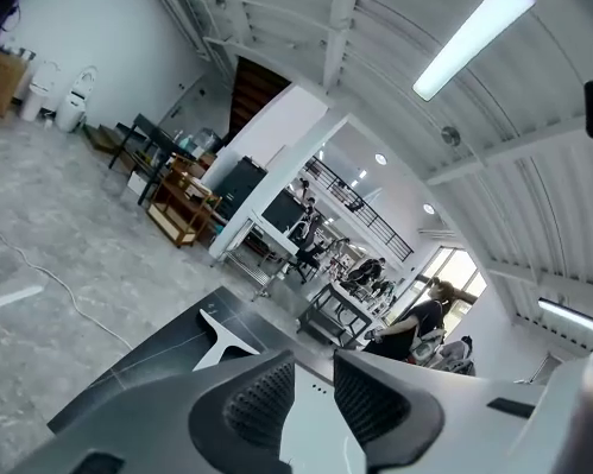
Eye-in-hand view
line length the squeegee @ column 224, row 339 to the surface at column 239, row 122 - 462 cm
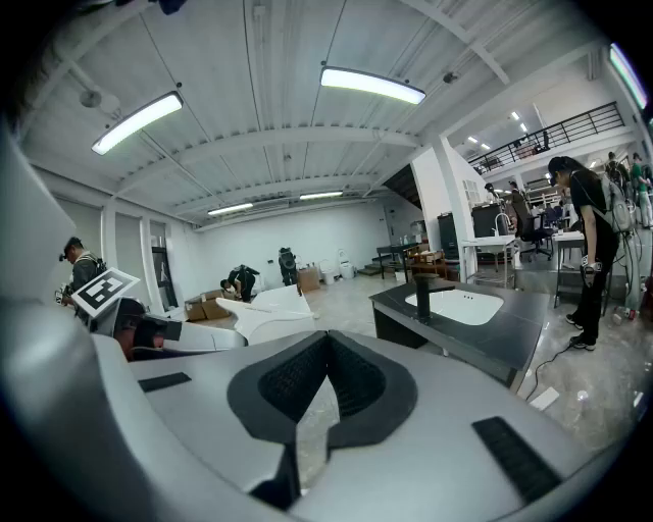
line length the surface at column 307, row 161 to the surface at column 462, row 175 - 366 cm
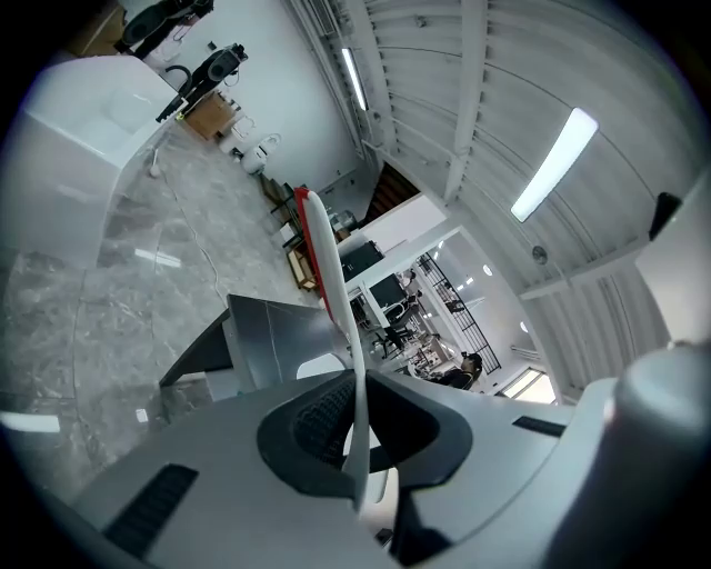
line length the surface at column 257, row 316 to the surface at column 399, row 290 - 270 cm
